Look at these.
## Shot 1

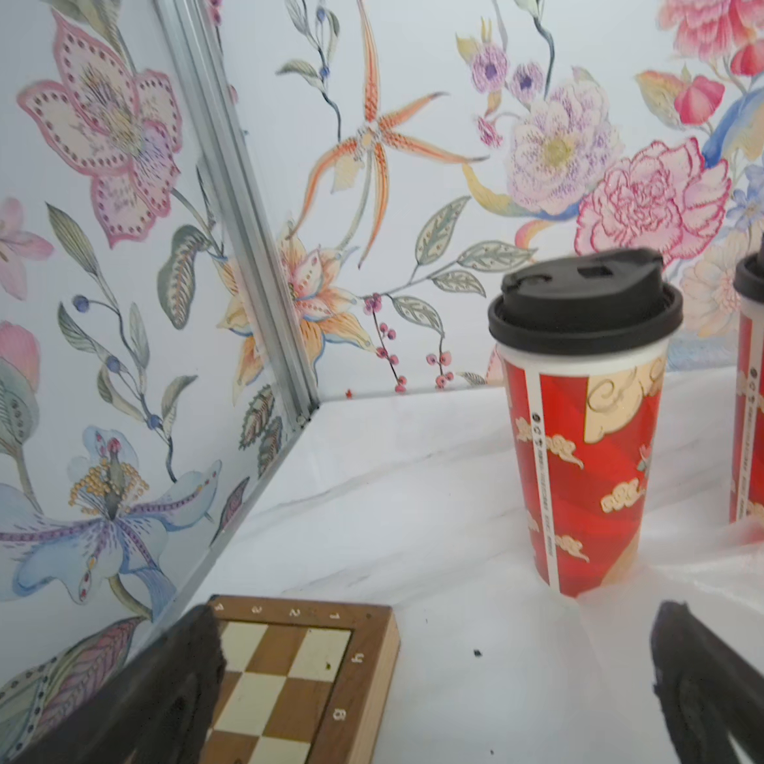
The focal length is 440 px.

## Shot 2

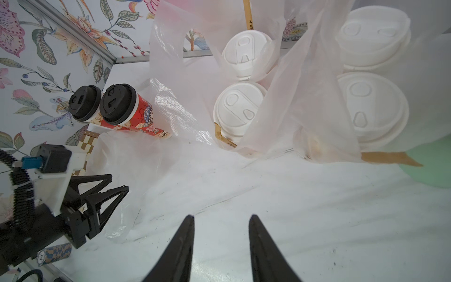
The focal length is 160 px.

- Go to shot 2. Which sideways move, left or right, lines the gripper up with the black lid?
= left
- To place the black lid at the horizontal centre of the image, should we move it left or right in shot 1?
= left
